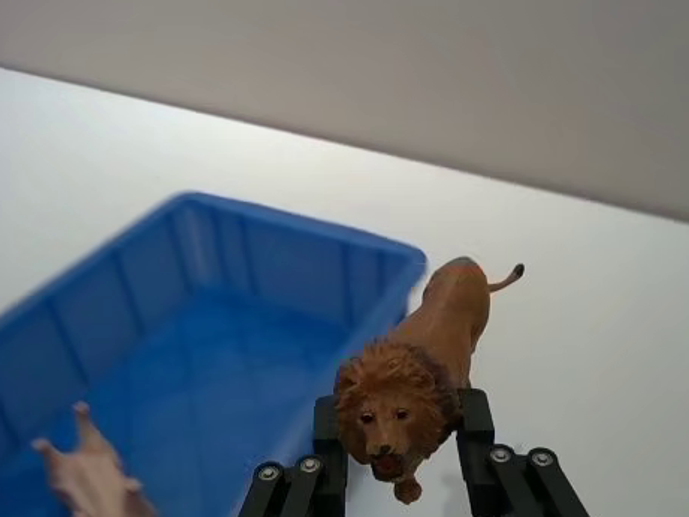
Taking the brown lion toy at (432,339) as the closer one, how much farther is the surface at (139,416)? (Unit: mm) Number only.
167
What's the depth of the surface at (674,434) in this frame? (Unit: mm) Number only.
312
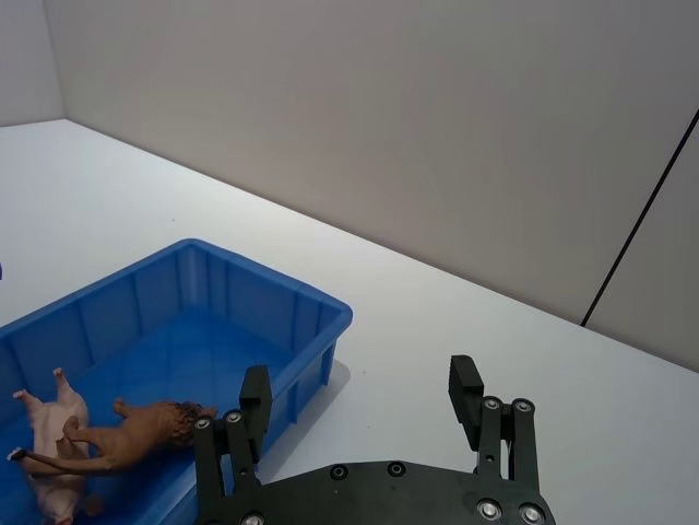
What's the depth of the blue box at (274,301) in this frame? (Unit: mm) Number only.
379
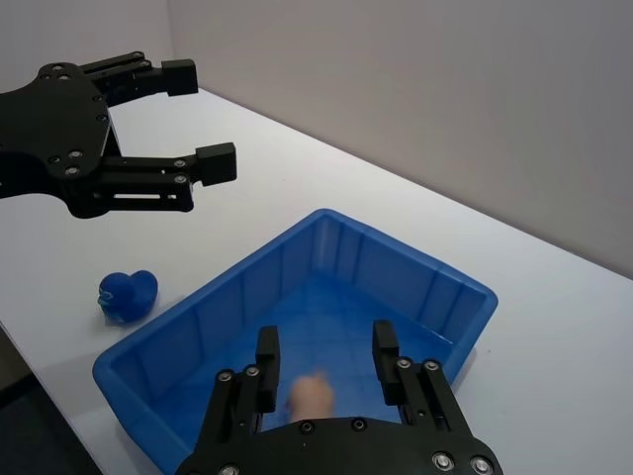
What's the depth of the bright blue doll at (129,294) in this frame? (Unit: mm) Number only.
334
